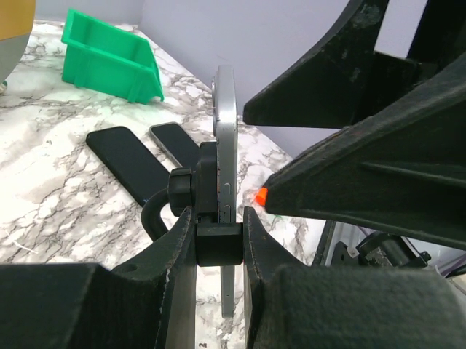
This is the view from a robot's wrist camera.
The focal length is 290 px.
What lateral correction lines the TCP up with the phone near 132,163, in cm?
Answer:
Left: 14.7 centimeters.
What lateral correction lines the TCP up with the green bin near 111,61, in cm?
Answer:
Left: 20.1 centimeters.
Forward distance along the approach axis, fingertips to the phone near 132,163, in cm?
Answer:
20.9 centimeters.
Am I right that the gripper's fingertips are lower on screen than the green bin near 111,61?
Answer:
Yes.
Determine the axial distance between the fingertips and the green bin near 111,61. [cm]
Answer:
37.2 centimeters.
